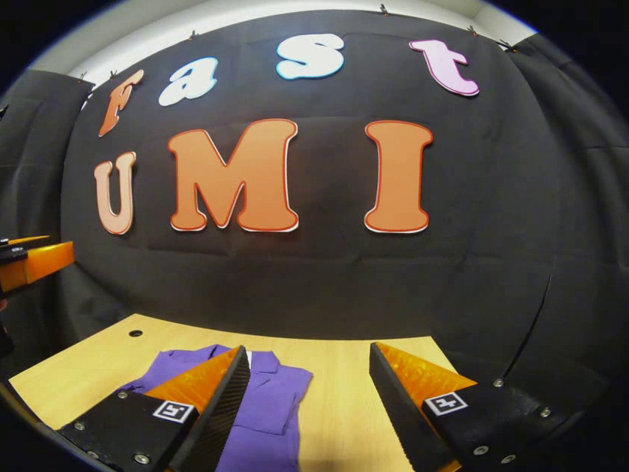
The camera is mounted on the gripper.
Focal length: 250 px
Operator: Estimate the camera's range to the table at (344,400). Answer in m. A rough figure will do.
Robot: About 0.39 m from the camera.
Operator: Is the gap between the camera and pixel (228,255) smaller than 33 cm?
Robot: no
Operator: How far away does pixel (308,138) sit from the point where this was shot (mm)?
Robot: Maybe 520 mm.
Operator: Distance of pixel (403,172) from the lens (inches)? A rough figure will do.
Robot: About 21 in from the camera.
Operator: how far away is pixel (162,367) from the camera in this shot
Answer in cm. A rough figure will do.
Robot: It's roughly 41 cm from the lens.
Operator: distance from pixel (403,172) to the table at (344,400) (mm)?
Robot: Straight line: 593 mm.
